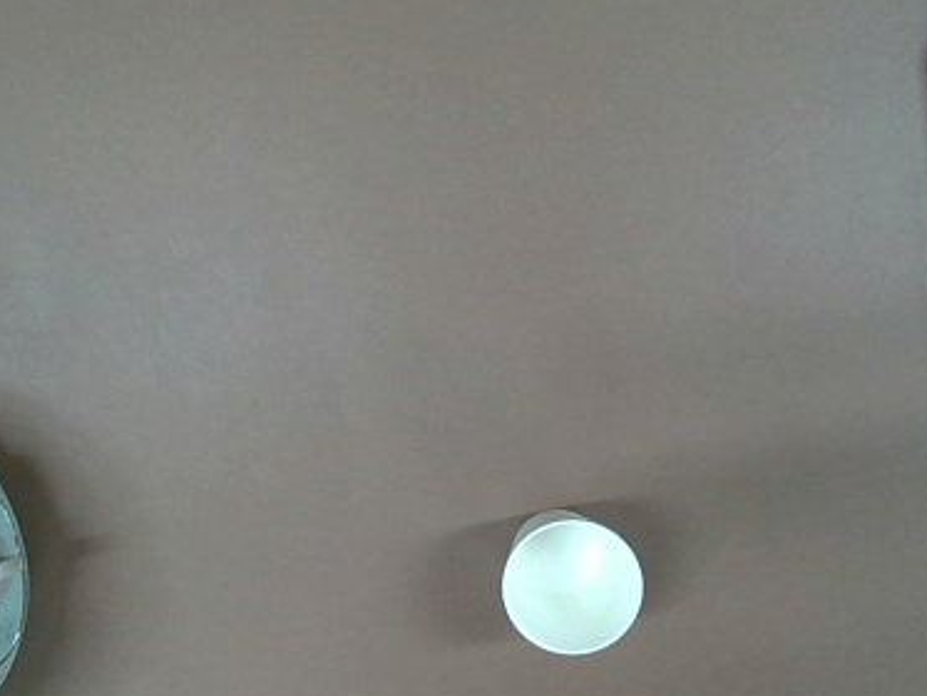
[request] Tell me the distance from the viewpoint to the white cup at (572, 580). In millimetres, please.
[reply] 555 mm.
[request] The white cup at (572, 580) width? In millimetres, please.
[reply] 78 mm.
